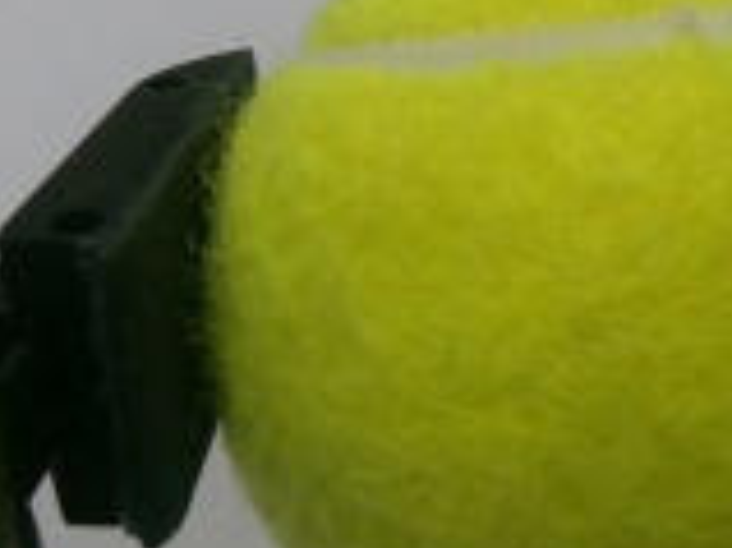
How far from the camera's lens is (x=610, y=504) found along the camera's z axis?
0.067m

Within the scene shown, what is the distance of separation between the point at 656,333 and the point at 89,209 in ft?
0.150

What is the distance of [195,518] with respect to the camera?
0.217m

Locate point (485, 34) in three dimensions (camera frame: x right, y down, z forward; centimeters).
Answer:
(0.9, -1.8, 7.5)

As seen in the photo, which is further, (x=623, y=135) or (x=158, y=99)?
(x=158, y=99)

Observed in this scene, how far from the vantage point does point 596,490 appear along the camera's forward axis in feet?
0.219

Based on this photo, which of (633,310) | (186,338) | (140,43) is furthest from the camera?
(140,43)

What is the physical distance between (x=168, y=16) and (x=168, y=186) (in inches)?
8.53

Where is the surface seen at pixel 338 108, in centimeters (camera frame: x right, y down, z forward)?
(-0.2, -1.3, 7.7)

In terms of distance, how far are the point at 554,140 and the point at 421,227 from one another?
11 millimetres

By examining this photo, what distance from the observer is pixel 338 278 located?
0.074 metres

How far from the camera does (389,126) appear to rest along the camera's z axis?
74mm

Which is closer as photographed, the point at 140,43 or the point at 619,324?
the point at 619,324

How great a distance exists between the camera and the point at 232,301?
84 mm

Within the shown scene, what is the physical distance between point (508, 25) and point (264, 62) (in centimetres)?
20.8

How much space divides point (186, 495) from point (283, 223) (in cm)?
2.8

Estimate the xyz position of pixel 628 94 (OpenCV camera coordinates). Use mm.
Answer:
(19, -13, 68)

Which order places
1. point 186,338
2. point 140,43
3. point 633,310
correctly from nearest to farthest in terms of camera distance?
point 633,310 < point 186,338 < point 140,43

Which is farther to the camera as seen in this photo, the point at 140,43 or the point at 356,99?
the point at 140,43

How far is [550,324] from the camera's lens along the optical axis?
6.7 cm

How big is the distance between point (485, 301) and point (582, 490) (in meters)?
0.014

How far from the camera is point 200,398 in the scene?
0.093 metres

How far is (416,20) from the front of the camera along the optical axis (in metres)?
0.078
